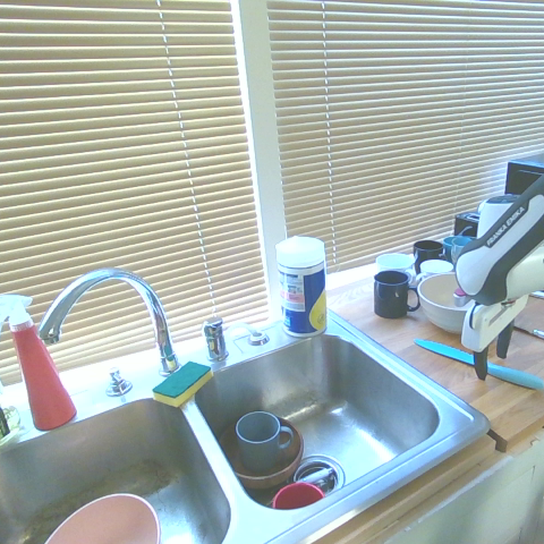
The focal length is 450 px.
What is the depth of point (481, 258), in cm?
63.3
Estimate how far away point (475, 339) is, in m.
0.77
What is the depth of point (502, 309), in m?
0.81
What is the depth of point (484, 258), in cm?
62.8
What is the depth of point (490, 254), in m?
0.62
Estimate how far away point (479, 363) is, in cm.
83.8
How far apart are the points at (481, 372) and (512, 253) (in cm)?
34.9
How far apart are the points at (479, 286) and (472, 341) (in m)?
0.17
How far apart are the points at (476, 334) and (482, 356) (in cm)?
8.2
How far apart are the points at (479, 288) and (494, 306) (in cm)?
15.7
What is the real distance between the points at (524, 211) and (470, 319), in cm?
25.6
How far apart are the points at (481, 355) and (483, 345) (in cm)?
5.0
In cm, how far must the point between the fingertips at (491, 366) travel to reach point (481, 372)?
5.4
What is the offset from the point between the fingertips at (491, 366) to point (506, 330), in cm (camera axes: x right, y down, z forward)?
2.6, -7.3, -0.9
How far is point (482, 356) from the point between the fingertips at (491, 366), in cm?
8.6
